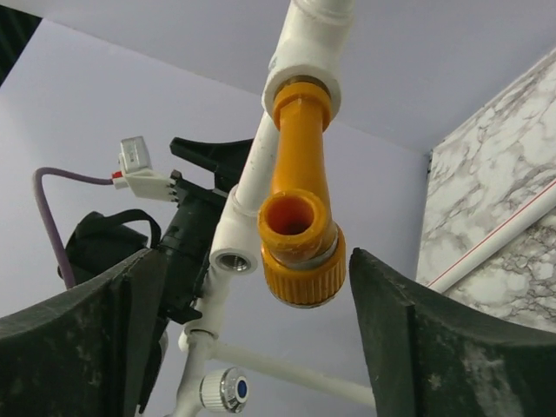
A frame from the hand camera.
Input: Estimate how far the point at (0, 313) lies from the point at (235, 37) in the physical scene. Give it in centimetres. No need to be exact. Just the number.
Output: 66
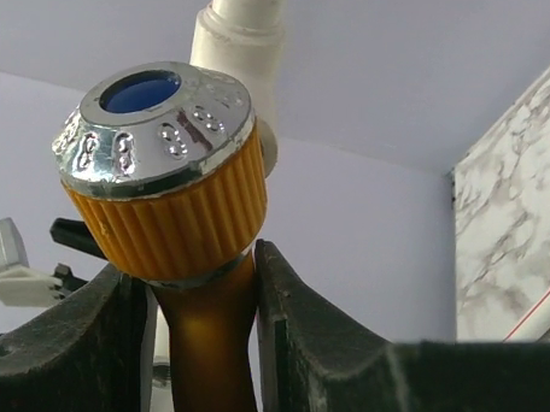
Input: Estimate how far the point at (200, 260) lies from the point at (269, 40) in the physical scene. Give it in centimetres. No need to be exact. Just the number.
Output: 11
